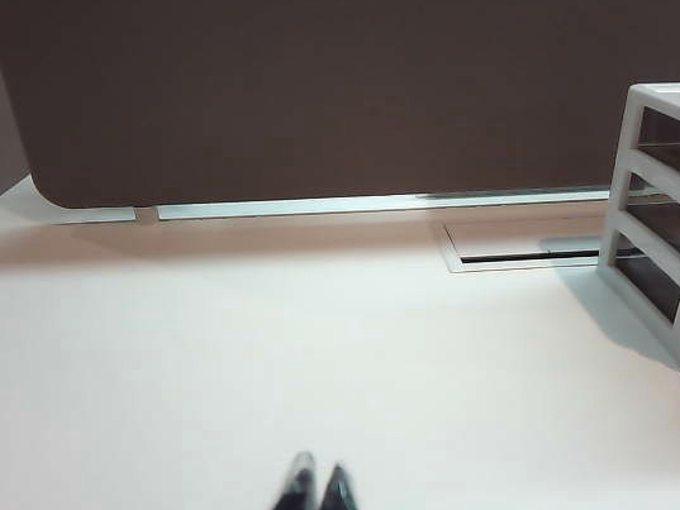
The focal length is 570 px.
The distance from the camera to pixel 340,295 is 47.7 cm.
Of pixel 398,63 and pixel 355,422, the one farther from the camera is pixel 398,63.
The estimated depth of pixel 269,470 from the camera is 31.2 cm.
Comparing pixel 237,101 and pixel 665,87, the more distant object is pixel 237,101.
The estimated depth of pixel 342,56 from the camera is 53.8 cm.
